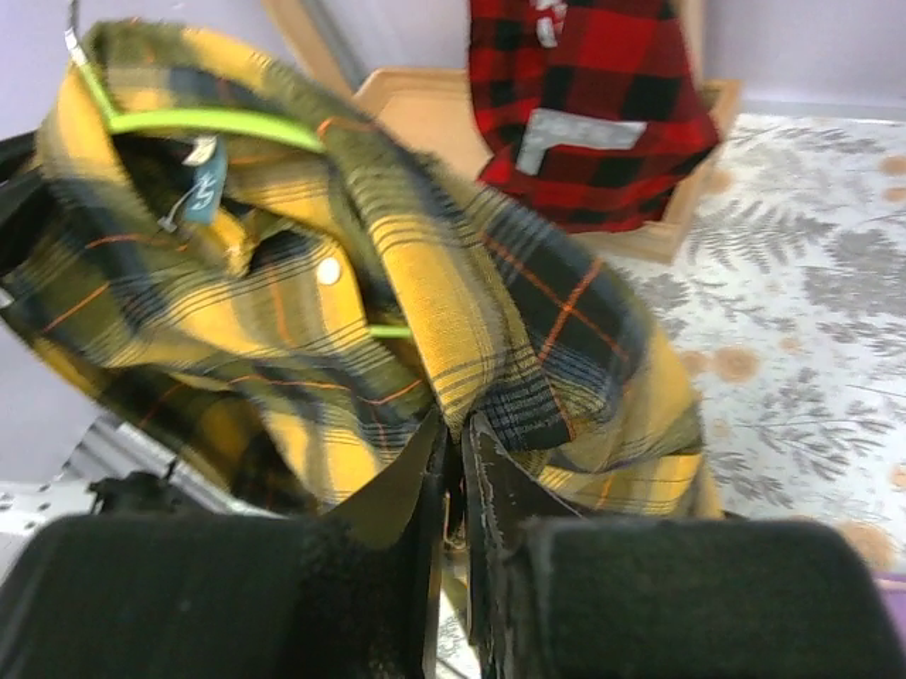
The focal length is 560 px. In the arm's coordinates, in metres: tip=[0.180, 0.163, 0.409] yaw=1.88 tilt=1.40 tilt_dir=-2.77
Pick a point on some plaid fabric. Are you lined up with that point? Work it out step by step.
Plaid fabric: pixel (615, 64)
Where the gripper would land, going straight down: (455, 414)
Offset right in the image ≈ 0.066 m
Offset up in the image ≈ 0.261 m
Image right, in the arm's axes = (cos(yaw), sin(yaw)) = (cos(1.88), sin(1.88)) = (-0.304, 0.953)
Image up, in the arm's axes = (-sin(yaw), cos(yaw)) = (-0.953, -0.304)
Move = offset right × image right + offset up × image up = 0.066 × (-0.304, 0.953) + 0.261 × (-0.953, -0.304) = (-0.269, -0.016) m
Target = tip + move = (0.180, 0.163) + (-0.269, -0.016) = (-0.089, 0.147) m
Distance to move = √((-0.269)² + (-0.016)²) = 0.269 m
Lined up (within 0.02 m)? 0.269 ≥ 0.02, so no
